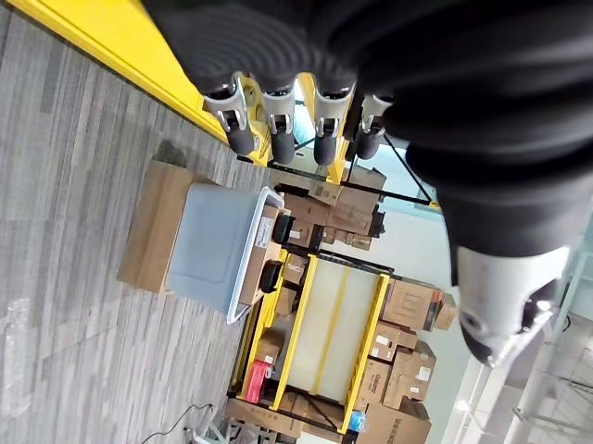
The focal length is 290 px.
**Give the 3D distance separating the spot at (107, 372) and the spot at (482, 246).
A. 151.8 centimeters B. 64.2 centimeters C. 98.7 centimeters D. 41.8 centimeters**
A

**From where the camera is, is the spot at (228, 197) the more distant one compared to the spot at (468, 224)?
A. No B. Yes**
B

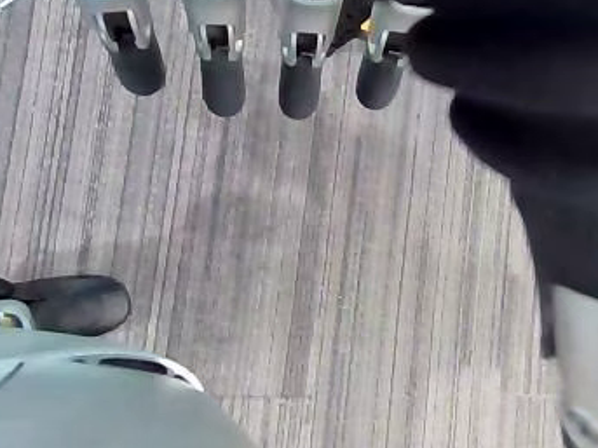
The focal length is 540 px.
**Give the 3D distance separating the spot at (326, 316) and the spot at (145, 88).
A. 25.6 centimeters B. 53.6 centimeters**
B

**From where the camera is, is the spot at (61, 129) the more distant one compared to the spot at (326, 316)?
A. Yes B. No**
B

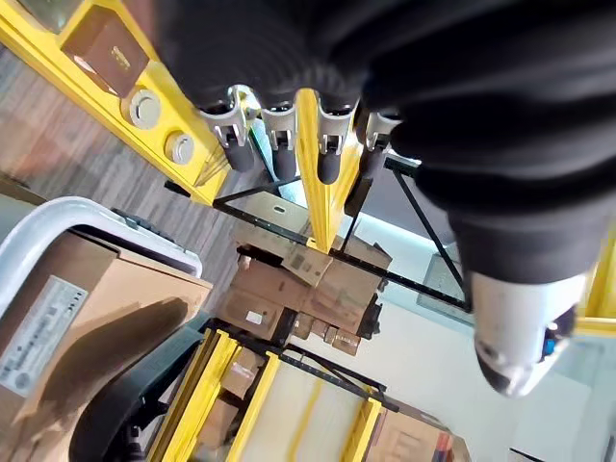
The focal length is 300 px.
**Give the 3D distance separating the spot at (150, 345) and the spot at (404, 92).
A. 49.9 centimeters B. 101.9 centimeters**
A

**From where the camera is, is the spot at (236, 55) the more distant one compared to the spot at (514, 356)?
A. No B. Yes**
A

